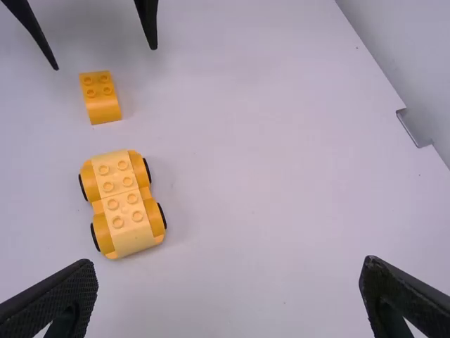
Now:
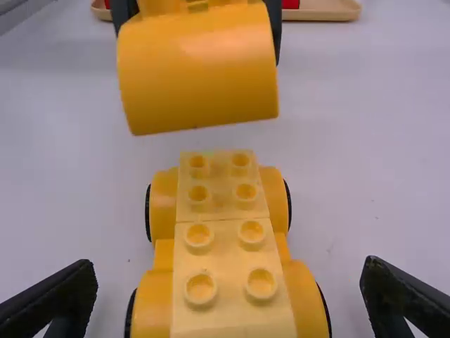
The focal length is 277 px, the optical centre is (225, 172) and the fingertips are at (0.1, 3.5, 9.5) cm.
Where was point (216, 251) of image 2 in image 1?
[120, 207]
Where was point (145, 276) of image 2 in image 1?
[93, 217]
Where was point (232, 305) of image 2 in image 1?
[129, 224]
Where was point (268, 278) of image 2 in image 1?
[139, 213]
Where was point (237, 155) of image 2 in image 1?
[120, 162]
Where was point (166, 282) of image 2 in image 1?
[103, 219]
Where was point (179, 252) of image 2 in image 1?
[106, 211]
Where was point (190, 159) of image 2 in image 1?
[99, 167]
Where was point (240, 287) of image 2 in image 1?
[130, 218]
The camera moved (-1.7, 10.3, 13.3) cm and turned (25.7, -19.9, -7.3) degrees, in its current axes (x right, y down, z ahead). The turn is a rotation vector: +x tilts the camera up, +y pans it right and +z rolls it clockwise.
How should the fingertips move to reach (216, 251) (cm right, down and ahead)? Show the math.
Match in image 1: (120, 207)
Lens distortion: small
With the camera's turn undone = (120, 207) rotated by (-25.7, 19.9, 7.3) degrees = (202, 334)
Shift in y = 334 - 251 = 83 px
Pixels from centre = 334 - 172 = 162 px
Depth = (focal length * move down - pixels from centre * move ahead) / shift = (277 * 10.3 - 162 * 13.3) / 83 = (2853.1 - 2154.6) / 83 = 698.5 / 83 = 8.4 cm
Right of the camera = (x - centre x) * depth / focal length = (216 - 225) * 8.4 / 277 = -0.3 cm
Down from the camera = (y - centre y) * depth / focal length = (251 - 172) * 8.4 / 277 = 2.4 cm
From the fingertips = (right, down, depth) - fingertips = (-0.3, 2.4, 8.4) - (0.1, 3.5, 9.5) = (-0.4, -1.1, -1.1) cm
Would closing now pinch that exact spot? maybe
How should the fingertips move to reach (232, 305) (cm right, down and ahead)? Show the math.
Match in image 1: (129, 224)
Lens distortion: small
With the camera's turn undone = (129, 224) rotated by (-25.7, 19.9, 7.3) degrees = (206, 358)
Shift in y = 358 - 305 = 53 px
Pixels from centre = 358 - 172 = 186 px
Depth = (focal length * move down - pixels from centre * move ahead) / shift = (277 * 10.3 - 186 * 13.3) / 53 = (2853.1 - 2473.8) / 53 = 379.3 / 53 = 7.2 cm
Right of the camera = (x - centre x) * depth / focal length = (232 - 225) * 7.2 / 277 = 0.2 cm
Down from the camera = (y - centre y) * depth / focal length = (305 - 172) * 7.2 / 277 = 3.5 cm
From the fingertips = (right, down, depth) - fingertips = (0.2, 3.5, 7.2) - (0.1, 3.5, 9.5) = (0.1, 0.0, -2.3) cm
Would closing now pinch that exact spot? maybe
